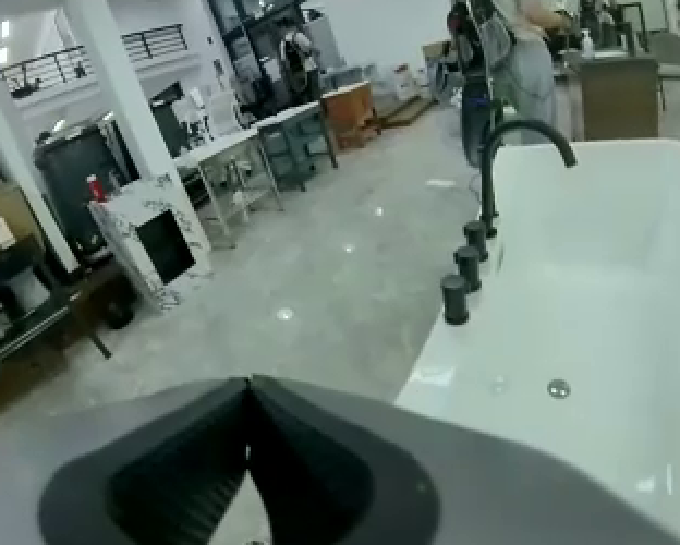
(1) Give me the range from the camera to the black faucet at pixel column 489, row 186. (in m) Use a full sentence.
Solution: From the lens, the black faucet at pixel column 489, row 186 is about 0.76 meters away.
(2) Is the point at column 181, row 136 further away from the camera than the point at column 434, row 223?
Solution: yes
(3) depth from camera for the point at column 260, row 149
(in m) Use a full sentence.
Solution: The point at column 260, row 149 has a depth from the camera of 2.66 meters.
(4) What distance is the point at column 199, row 153 from the camera at in m? Use a full sentence.
Solution: The point at column 199, row 153 appears at a camera distance of 2.27 meters.
(5) What is the distance between the camera and the point at column 53, row 125 in m? Use a full sentence.
Solution: Relative to the camera, the point at column 53, row 125 sits at a depth of 4.77 meters.
(6) Distance from the point at column 181, row 136 to the point at column 345, row 275 in m? Reply in plain English.
Solution: Straight-line distance, the point at column 345, row 275 to the point at column 181, row 136: 1.90 meters.
(7) Could you estimate how far the point at column 345, row 275 is from the camera in m? Use a full sentence.
Solution: Relative to the camera, the point at column 345, row 275 sits at a depth of 1.85 meters.
